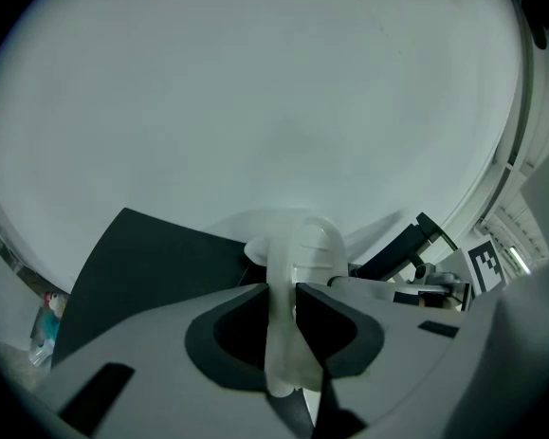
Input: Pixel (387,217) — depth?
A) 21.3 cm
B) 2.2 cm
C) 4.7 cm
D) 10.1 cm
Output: A
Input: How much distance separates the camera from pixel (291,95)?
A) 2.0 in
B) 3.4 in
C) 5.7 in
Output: B
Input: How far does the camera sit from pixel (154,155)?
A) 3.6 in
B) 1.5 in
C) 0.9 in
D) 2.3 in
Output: A
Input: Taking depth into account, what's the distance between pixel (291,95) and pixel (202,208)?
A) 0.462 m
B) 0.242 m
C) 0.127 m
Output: C
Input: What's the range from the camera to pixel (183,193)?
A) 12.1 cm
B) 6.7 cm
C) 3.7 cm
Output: A
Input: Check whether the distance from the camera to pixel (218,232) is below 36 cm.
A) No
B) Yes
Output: B
